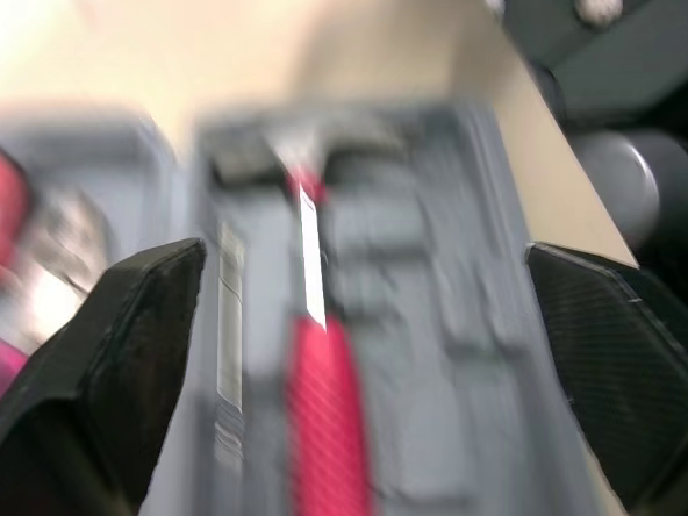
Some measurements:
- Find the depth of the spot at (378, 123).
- 16.1 cm.
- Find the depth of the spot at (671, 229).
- 30.2 cm.
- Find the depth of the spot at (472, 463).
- 12.8 cm.
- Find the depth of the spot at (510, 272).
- 14.2 cm.
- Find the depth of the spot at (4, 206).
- 14.7 cm.
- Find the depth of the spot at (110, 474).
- 6.1 cm.
